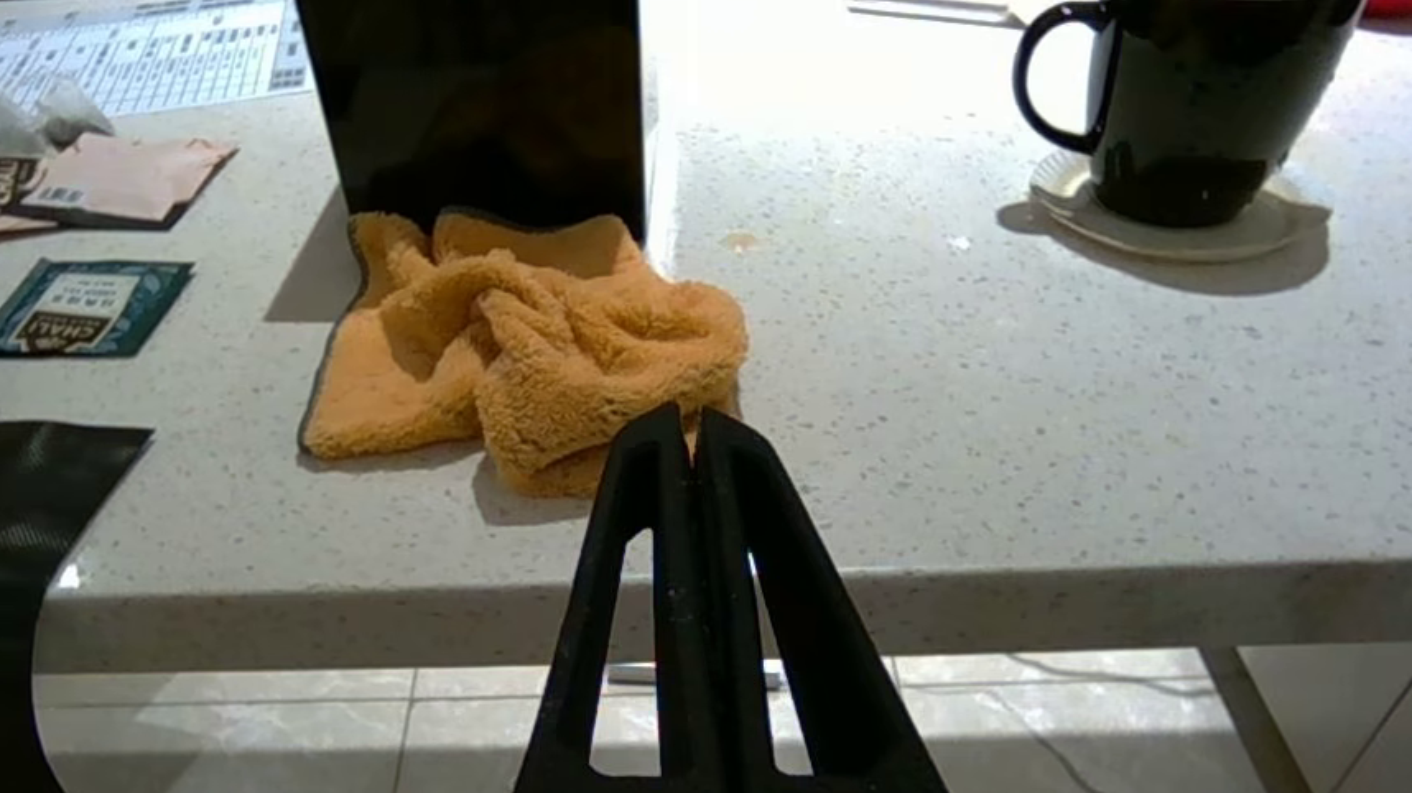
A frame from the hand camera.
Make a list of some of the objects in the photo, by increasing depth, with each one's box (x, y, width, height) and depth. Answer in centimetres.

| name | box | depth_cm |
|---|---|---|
| orange cloth | [303, 212, 444, 285] | 34.4 |
| white coaster | [1030, 150, 301, 113] | 45.1 |

